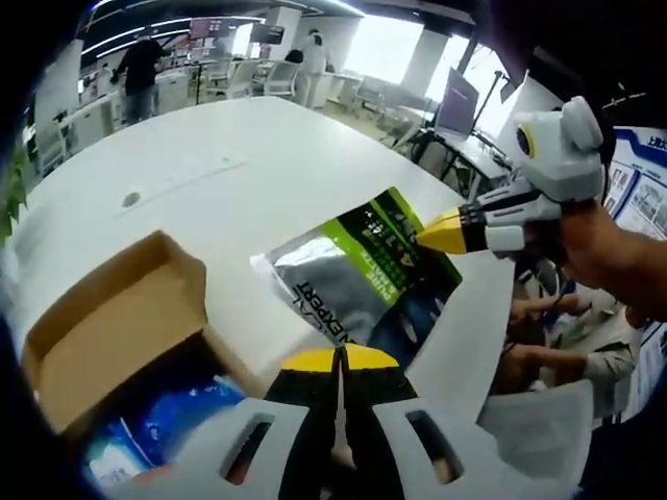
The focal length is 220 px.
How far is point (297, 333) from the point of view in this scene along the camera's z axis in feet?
0.690

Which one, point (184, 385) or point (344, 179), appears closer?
point (184, 385)

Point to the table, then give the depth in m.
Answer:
(229, 146), 0.421 m

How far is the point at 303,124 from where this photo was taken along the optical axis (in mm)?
611

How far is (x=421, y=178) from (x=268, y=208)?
0.426m

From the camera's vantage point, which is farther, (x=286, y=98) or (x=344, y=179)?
(x=286, y=98)

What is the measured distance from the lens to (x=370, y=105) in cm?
379.8

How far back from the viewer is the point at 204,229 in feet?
0.852

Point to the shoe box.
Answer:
[115,313]

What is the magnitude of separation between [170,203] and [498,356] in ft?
1.868

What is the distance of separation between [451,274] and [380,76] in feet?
16.902

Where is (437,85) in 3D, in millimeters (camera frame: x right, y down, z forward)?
(1931, -3293, 3244)

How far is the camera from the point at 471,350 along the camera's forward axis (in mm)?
243

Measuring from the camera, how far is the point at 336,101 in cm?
385.6

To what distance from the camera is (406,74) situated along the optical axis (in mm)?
3409

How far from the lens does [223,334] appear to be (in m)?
0.185

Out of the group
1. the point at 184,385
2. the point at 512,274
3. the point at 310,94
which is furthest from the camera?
the point at 310,94

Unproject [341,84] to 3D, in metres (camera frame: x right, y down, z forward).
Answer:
(-0.013, -3.357, 3.611)

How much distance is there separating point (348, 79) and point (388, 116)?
7.991ft

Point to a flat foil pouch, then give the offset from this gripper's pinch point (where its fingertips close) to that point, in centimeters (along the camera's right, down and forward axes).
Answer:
(360,276), offset (1.5, -3.1, 2.4)
